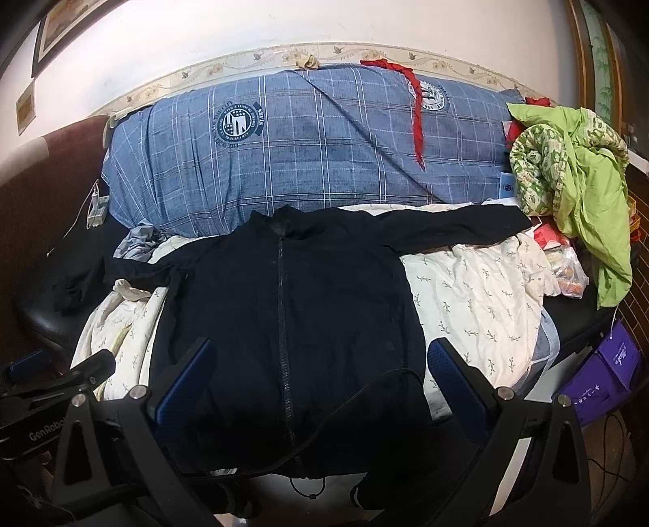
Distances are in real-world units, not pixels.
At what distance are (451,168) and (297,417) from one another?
0.78 meters

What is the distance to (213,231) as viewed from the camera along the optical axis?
692mm

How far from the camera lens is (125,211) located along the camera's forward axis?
0.63 meters

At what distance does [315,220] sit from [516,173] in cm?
59.8

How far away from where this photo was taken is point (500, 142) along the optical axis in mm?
639

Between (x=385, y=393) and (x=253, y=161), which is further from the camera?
(x=253, y=161)

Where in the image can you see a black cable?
(345,401)

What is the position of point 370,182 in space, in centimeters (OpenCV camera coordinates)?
(13.7, -23.9, 66.5)

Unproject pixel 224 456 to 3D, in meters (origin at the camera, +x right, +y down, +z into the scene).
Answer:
(-0.150, 0.291, 0.277)

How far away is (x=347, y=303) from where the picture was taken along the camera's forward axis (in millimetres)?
410

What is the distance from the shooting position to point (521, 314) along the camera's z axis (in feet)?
1.18

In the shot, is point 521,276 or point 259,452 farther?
point 521,276

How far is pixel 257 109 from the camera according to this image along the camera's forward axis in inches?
23.33

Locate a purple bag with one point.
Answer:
[609, 373]

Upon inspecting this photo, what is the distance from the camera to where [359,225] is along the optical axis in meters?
0.57

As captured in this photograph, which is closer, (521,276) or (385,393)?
(385,393)

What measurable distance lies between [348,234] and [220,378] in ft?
1.31

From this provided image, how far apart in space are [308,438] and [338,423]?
0.157 ft

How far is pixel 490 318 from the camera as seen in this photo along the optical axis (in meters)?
0.37
